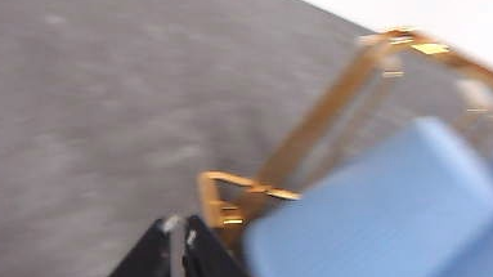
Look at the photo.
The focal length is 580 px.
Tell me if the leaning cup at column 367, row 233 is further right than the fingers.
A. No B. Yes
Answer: B
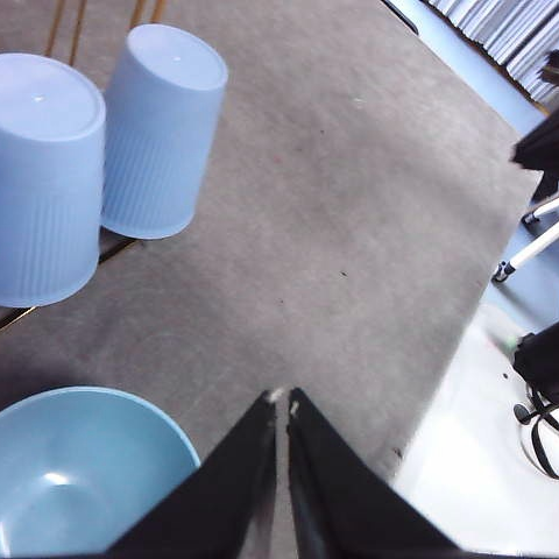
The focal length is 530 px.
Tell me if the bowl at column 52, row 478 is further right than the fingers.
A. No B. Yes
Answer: A
